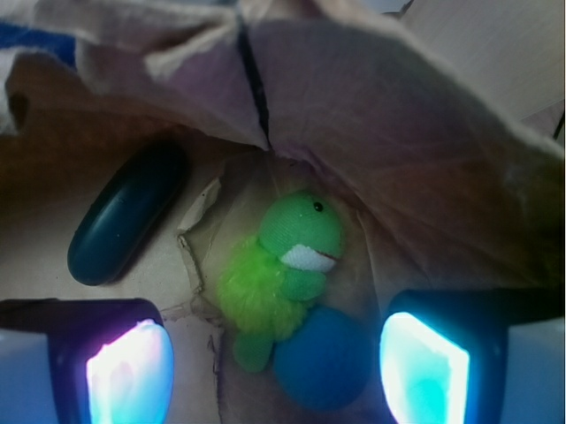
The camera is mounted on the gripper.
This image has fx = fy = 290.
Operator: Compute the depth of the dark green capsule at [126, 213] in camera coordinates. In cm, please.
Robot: ~12.1 centimeters
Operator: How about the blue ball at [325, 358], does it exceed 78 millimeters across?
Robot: no
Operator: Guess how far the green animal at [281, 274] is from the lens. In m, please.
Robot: ~0.107 meters
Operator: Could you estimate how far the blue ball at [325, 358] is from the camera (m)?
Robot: ~0.109 meters
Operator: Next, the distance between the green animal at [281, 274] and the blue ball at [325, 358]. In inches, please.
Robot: ~1.5 inches
